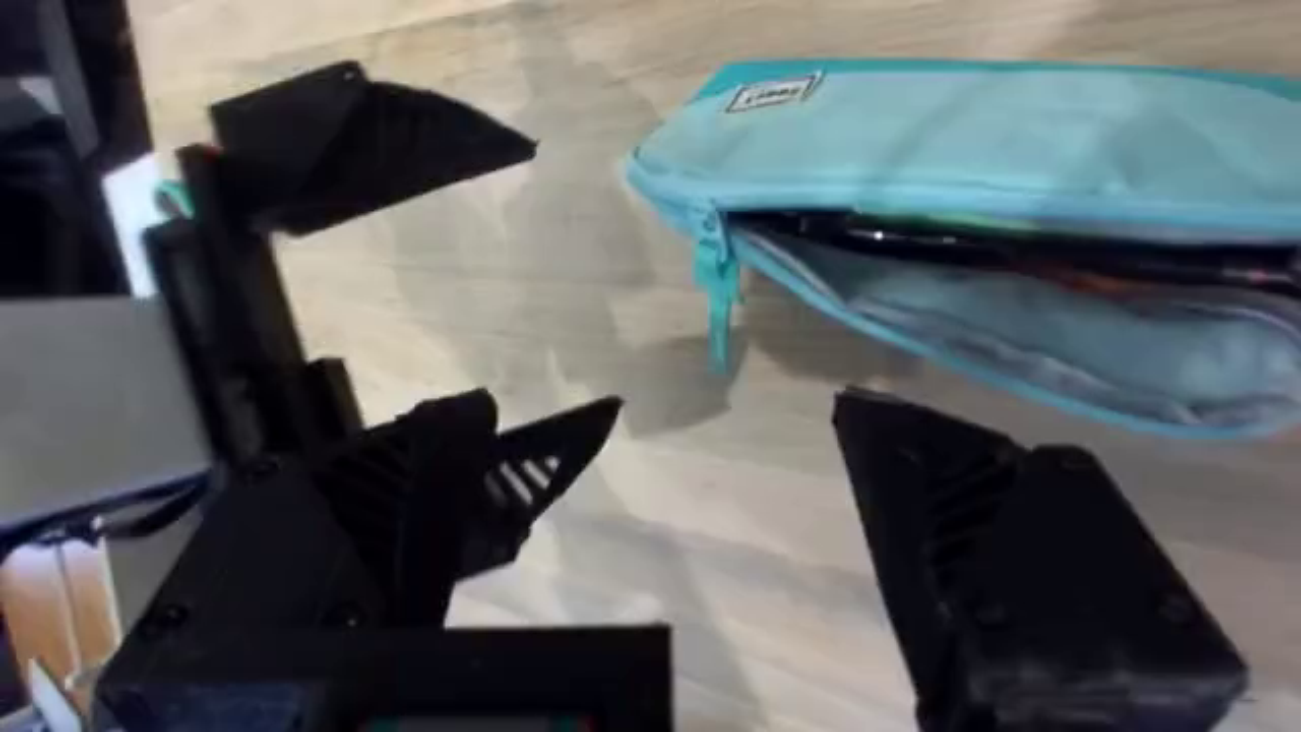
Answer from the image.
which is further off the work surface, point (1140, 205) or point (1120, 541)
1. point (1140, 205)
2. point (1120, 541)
2. point (1120, 541)
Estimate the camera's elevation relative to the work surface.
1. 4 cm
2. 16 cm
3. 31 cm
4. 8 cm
3. 31 cm
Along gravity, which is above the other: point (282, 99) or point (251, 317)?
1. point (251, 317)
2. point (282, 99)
1. point (251, 317)
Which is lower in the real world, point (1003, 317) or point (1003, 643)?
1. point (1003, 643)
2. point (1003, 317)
2. point (1003, 317)
